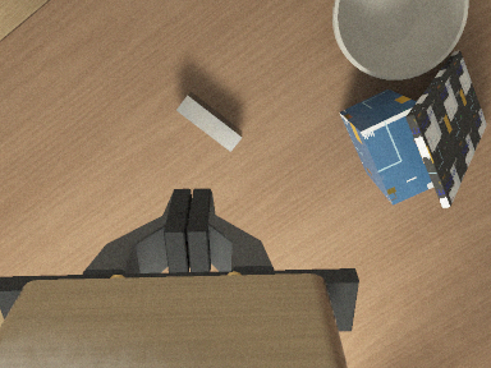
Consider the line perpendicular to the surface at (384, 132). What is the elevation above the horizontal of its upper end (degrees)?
90
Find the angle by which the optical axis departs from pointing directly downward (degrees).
20
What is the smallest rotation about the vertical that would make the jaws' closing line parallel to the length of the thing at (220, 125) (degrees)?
40
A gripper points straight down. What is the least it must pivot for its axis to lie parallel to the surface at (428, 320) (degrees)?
90
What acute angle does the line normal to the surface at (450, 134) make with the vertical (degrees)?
51
